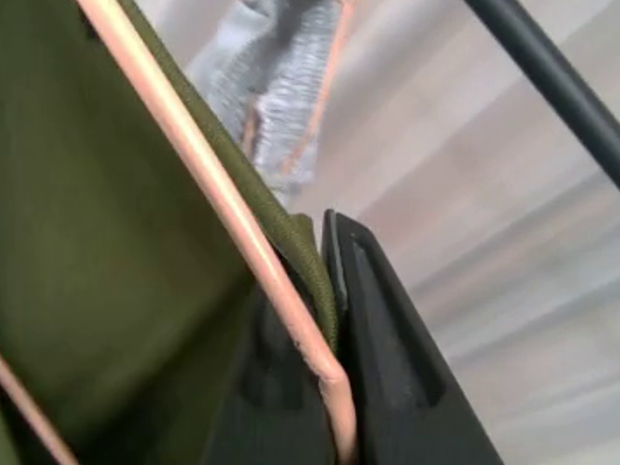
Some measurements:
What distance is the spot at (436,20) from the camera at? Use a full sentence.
The distance from the camera to the spot at (436,20) comes out to 998 mm.

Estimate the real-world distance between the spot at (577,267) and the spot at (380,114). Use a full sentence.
The spot at (380,114) lies at a distance from the spot at (577,267) of about 458 mm.

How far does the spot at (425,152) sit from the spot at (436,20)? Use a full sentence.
The spot at (436,20) and the spot at (425,152) are 238 mm apart.

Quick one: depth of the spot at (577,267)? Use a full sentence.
The estimated depth of the spot at (577,267) from the camera is 1036 mm.

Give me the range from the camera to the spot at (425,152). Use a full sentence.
The distance between the lens and the spot at (425,152) is 1100 mm.

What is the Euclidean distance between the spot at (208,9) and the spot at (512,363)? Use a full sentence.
The distance from the spot at (208,9) to the spot at (512,363) is 1013 mm.

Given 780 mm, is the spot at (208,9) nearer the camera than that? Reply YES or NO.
NO.

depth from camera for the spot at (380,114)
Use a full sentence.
Looking through the camera, the spot at (380,114) is about 1121 mm away.

